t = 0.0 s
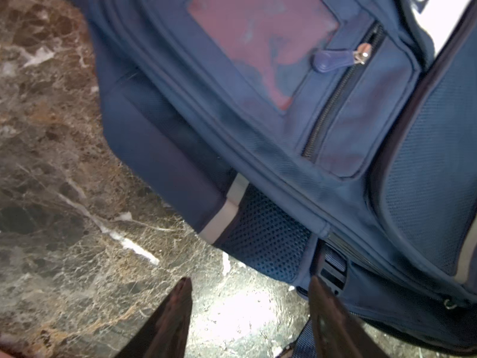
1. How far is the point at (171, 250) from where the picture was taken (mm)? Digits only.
165
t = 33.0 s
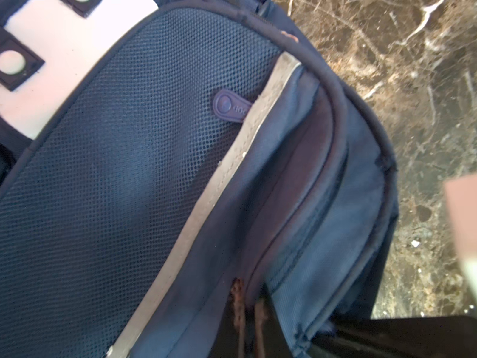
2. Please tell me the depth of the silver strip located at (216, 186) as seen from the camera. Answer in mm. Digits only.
103
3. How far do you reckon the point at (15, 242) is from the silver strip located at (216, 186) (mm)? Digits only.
115
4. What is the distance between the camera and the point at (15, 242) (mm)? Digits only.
118
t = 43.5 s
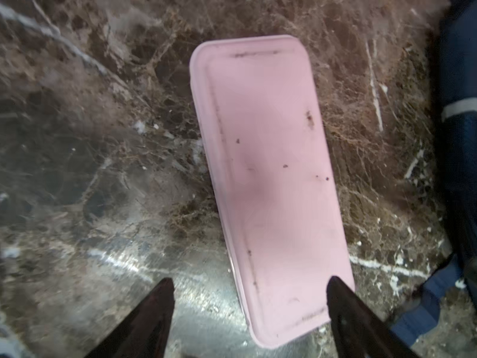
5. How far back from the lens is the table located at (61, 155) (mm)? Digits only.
137
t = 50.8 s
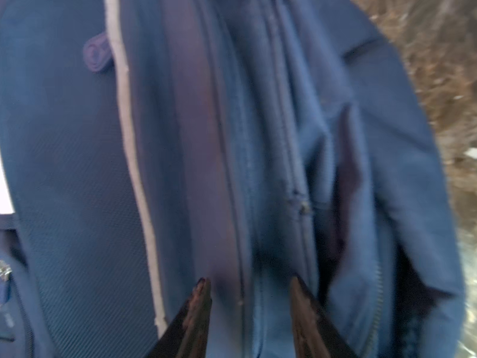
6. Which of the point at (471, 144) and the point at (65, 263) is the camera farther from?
point at (65, 263)
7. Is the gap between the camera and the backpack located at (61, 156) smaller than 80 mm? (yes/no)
No.
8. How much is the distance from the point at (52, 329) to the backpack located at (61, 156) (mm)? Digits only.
112
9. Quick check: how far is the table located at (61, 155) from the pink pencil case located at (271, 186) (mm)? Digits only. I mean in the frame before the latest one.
140
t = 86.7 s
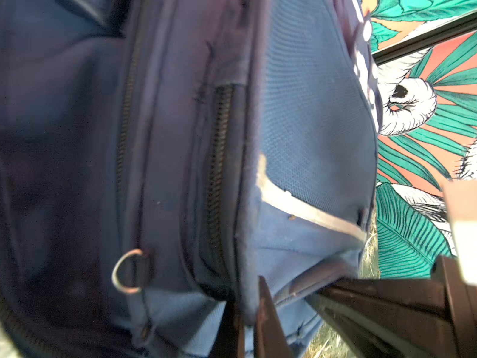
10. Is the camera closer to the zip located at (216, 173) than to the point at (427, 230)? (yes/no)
Yes.
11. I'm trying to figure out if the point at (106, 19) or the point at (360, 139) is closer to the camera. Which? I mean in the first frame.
point at (106, 19)
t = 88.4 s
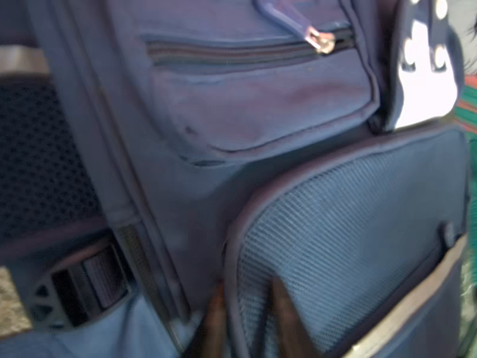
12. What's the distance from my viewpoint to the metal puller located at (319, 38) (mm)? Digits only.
108
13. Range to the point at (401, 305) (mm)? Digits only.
132
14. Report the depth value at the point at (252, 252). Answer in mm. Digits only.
88
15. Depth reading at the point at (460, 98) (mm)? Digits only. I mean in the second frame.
209
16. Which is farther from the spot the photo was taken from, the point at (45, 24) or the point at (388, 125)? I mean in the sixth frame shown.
point at (388, 125)
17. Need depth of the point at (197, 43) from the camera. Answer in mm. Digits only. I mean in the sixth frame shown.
81
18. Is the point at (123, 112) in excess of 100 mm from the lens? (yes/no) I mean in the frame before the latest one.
No.
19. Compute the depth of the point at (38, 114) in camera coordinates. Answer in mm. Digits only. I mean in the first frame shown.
150
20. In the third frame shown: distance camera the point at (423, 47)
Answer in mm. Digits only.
205
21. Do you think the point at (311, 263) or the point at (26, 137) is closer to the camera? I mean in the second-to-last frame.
point at (26, 137)
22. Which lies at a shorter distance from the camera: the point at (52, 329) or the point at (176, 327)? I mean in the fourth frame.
point at (176, 327)
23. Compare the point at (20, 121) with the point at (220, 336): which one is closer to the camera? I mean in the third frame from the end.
point at (220, 336)
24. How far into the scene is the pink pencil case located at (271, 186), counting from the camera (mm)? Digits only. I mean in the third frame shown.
138
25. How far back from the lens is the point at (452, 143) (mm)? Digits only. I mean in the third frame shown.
186
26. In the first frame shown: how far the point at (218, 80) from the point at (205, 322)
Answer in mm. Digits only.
171
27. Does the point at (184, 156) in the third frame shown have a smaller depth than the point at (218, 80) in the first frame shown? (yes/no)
No.
